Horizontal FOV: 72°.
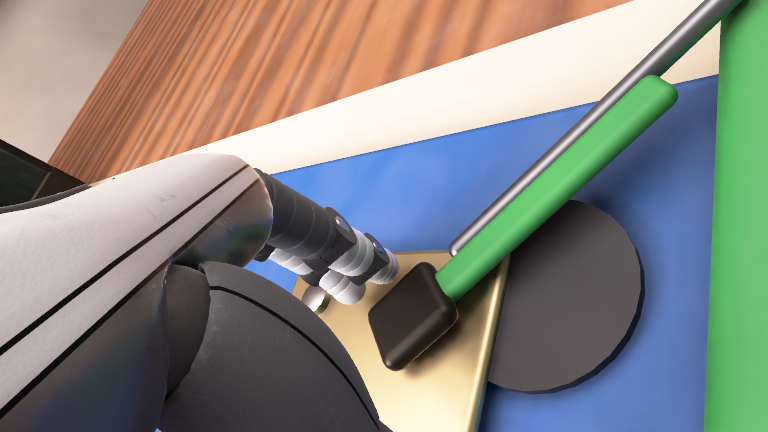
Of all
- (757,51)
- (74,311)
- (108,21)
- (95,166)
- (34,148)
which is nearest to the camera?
(74,311)

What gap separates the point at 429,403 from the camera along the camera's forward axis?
18.1 cm

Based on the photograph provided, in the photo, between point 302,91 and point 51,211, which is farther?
point 302,91

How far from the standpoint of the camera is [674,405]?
0.467 ft

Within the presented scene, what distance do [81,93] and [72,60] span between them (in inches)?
4.56

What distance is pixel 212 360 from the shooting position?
3.10 inches

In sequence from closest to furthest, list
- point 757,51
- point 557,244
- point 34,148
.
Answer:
point 757,51 → point 557,244 → point 34,148

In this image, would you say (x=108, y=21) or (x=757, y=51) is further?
(x=108, y=21)

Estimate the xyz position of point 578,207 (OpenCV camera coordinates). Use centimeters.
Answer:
(6.8, -0.3, 18.6)

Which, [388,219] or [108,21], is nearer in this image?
[388,219]

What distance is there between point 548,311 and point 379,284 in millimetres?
77

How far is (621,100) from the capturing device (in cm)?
16.8

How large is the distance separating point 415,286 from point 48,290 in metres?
0.142

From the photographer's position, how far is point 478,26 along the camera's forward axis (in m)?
0.333

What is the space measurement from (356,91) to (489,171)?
0.192 metres

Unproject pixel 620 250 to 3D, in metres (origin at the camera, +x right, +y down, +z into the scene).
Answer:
(0.075, 0.011, 0.168)

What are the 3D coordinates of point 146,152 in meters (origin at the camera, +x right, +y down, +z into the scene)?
(-0.302, -0.081, 0.673)

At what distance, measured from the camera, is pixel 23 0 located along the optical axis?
1.760m

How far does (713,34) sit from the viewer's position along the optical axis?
8.51 inches

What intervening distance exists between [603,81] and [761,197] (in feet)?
0.404

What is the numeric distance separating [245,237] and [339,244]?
0.060 meters

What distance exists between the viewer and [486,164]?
0.763 ft

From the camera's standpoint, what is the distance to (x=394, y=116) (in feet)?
1.112
